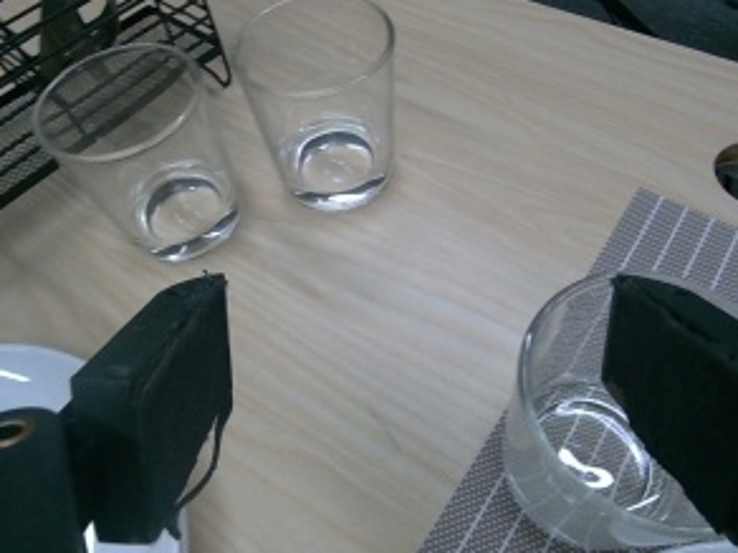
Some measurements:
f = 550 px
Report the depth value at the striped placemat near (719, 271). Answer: 258 millimetres, roughly.
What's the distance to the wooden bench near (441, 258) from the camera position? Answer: I'd say 276 millimetres.
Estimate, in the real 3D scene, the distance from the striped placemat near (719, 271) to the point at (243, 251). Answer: Around 234 millimetres.
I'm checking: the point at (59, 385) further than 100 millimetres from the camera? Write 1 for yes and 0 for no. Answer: 1
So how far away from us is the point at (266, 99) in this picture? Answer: Maybe 233 millimetres.
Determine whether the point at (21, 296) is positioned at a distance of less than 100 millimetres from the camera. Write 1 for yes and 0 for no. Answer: 0
